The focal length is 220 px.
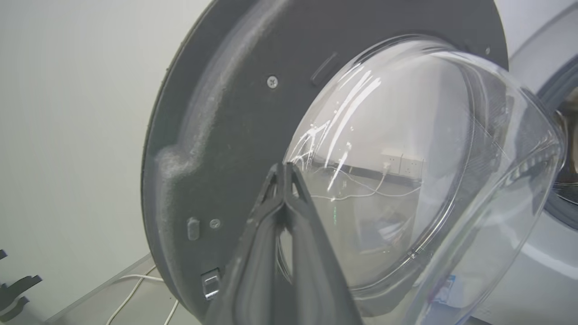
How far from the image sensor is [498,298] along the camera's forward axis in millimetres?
435

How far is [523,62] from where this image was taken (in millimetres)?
312

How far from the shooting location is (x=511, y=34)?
0.30 metres

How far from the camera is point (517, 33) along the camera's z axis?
295 millimetres
